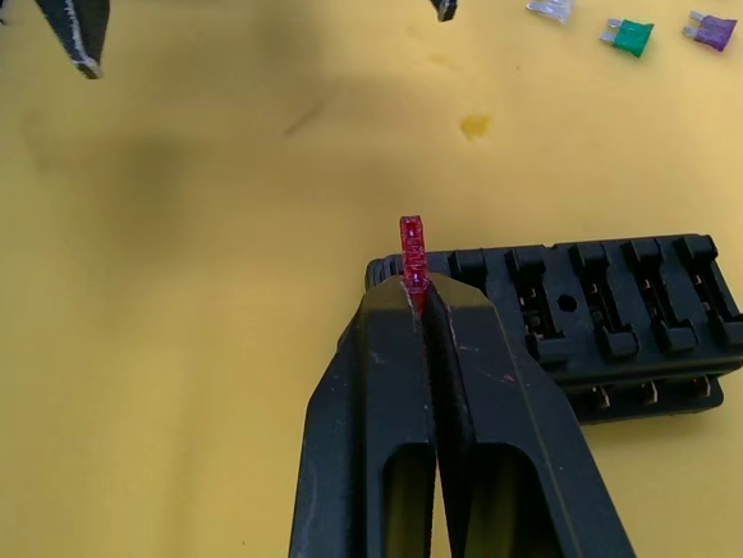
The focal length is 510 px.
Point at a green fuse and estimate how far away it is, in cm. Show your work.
Position in the image: (631, 36)
Opposite edges: (607, 24), (646, 41)
Span in the image = sqrt((646 - 607)^2 + (41 - 24)^2) = 43 px
Real span: about 1.7 cm
Depth = focal length * real span / span in the image = 510 * 1.7 / 43 = 20.2 cm
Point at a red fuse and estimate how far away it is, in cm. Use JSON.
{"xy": [414, 260], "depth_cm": 10.3}
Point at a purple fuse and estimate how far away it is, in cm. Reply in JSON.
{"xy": [712, 32], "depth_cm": 20.0}
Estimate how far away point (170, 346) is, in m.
0.14
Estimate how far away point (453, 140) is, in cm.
17.6
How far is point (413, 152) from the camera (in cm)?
17.2
